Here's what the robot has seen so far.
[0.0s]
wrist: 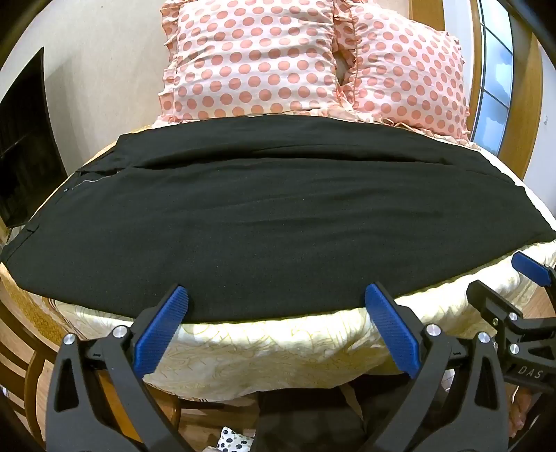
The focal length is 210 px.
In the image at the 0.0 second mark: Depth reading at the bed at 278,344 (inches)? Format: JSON {"value_in": 3.8}
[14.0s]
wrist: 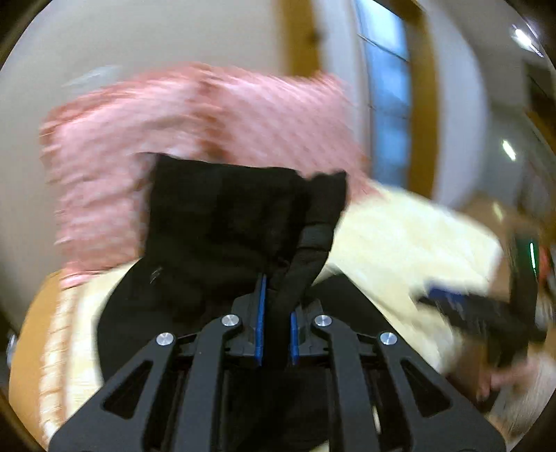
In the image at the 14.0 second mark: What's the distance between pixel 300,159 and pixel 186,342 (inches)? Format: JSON {"value_in": 18.9}
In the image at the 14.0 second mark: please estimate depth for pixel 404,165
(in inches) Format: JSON {"value_in": 60.6}
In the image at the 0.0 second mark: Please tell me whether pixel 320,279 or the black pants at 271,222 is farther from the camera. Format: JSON {"value": "black pants at 271,222"}
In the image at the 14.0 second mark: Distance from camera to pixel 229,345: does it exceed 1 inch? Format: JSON {"value": true}
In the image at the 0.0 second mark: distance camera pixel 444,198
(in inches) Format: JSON {"value_in": 7.1}
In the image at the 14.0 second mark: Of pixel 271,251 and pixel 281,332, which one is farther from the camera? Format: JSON {"value": "pixel 271,251"}
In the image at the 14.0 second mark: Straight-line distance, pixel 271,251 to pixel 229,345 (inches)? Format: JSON {"value_in": 2.9}
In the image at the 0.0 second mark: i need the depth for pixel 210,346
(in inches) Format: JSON {"value_in": 3.9}
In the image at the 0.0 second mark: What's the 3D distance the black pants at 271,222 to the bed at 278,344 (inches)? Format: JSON {"value_in": 3.3}
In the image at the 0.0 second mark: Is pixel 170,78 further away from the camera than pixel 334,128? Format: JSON {"value": true}
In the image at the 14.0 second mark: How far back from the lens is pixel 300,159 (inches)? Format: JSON {"value_in": 19.3}
